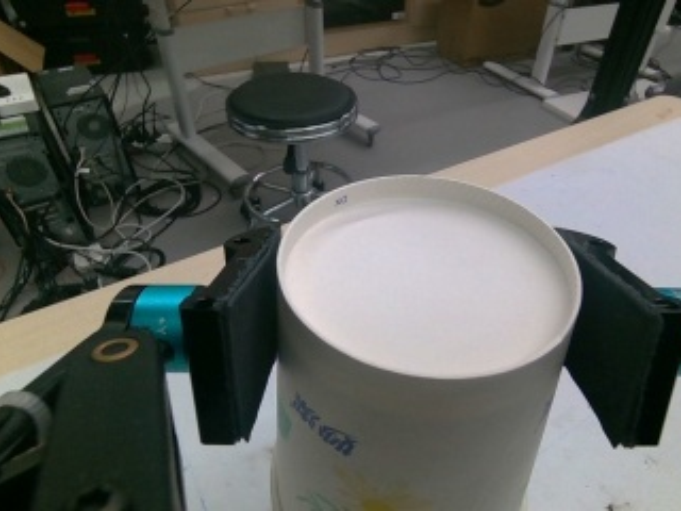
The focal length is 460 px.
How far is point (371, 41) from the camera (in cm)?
265.0
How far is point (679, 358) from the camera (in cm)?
7.4
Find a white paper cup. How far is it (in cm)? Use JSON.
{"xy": [430, 273], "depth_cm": 8.9}
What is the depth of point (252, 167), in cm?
166.6
